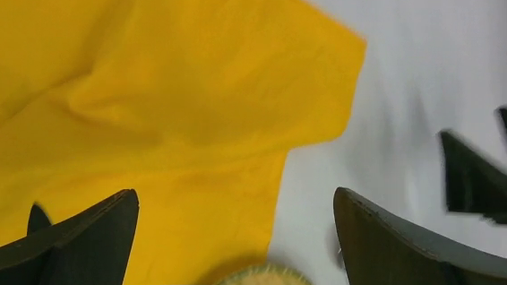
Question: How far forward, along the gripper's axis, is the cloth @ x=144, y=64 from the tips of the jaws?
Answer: 0.158 m

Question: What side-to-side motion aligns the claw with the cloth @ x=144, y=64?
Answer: 0.075 m left

